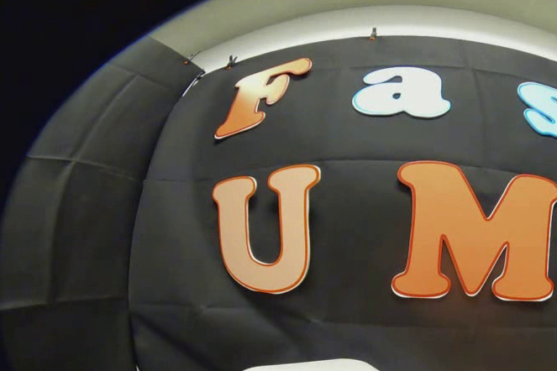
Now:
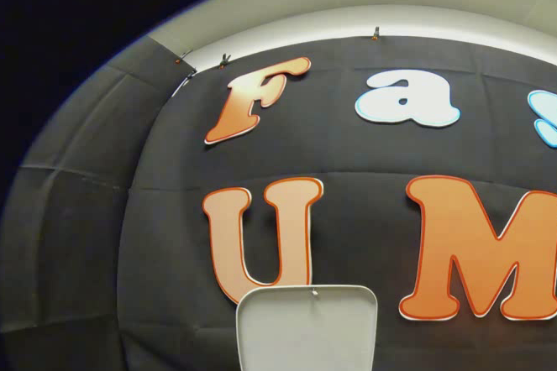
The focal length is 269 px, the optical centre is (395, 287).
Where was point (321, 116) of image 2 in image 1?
[321, 110]
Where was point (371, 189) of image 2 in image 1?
[366, 175]
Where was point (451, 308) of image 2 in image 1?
[442, 286]
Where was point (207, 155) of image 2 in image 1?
[217, 149]
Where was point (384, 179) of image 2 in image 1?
[379, 166]
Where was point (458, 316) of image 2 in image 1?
[449, 295]
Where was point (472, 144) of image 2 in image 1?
[462, 133]
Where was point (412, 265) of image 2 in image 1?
[404, 245]
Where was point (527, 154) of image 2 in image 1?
[516, 141]
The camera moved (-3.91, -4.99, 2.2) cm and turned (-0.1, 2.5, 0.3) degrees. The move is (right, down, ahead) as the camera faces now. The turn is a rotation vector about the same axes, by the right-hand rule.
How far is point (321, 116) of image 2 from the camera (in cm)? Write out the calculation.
Same point in image 1: (321, 110)
Lens distortion: too large to triangulate
Estimated depth ~ 48.6 cm
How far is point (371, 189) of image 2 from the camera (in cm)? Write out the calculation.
Same point in image 1: (366, 175)
Lens distortion: too large to triangulate
Estimated depth ~ 50.0 cm
